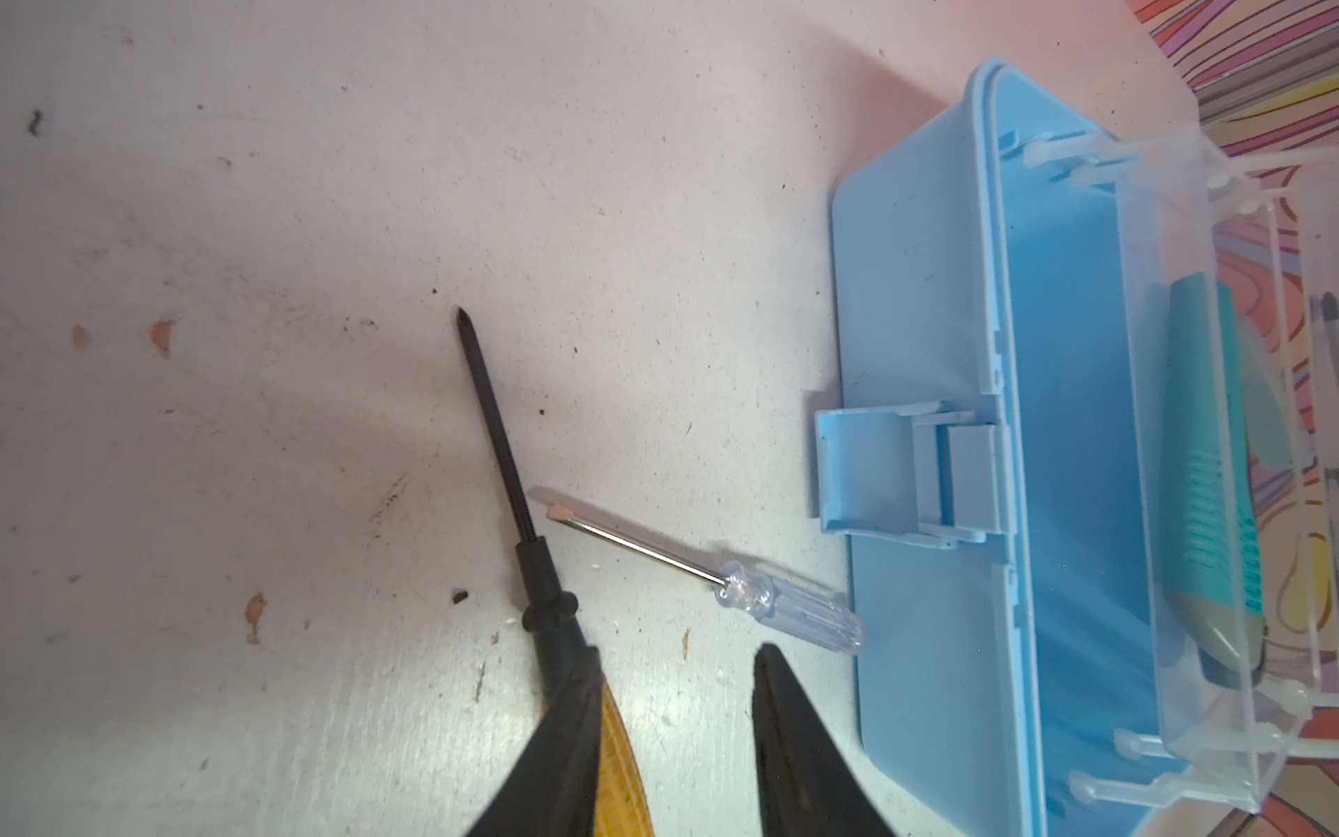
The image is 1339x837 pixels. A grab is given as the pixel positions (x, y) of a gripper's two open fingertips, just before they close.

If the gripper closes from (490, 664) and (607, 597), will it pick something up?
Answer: Yes

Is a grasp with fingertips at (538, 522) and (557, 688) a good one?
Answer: No

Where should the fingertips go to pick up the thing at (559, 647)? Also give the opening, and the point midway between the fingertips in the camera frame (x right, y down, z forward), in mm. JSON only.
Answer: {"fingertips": [[479, 623], [597, 568]], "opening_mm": 37, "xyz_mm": [-40, 52, 141]}

